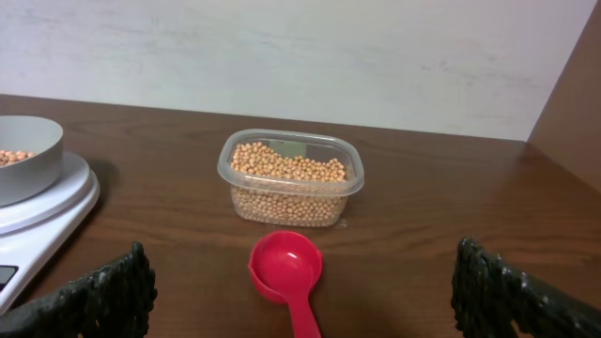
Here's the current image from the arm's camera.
Tell me whether the jaws would still fall short of the white scale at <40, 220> once pushed 7.1 cm along their axis.
(A) Yes (B) No
=> (A) Yes
Distance from the jaw tips to the scoop at <285, 266> along the approach axis?
(A) 71.7 cm (B) 32.8 cm (C) 15.1 cm (D) 156.4 cm
=> (C) 15.1 cm
Operator question: is the scoop at <285, 266> to the gripper's left in this view?
(A) No (B) Yes
=> (B) Yes
What's the along-axis gap between the gripper tips and the bowl at <30, 132>?
(A) 43.0 cm (B) 24.0 cm
=> (B) 24.0 cm
Where is the white scale left-right relative to the gripper fingers, and how far?
(A) right 24.6 cm (B) left 24.6 cm
=> (B) left 24.6 cm
Lateral offset, tool tip to the bowl at <30, 132>?
(A) left 29.2 cm (B) right 29.2 cm
=> (A) left 29.2 cm
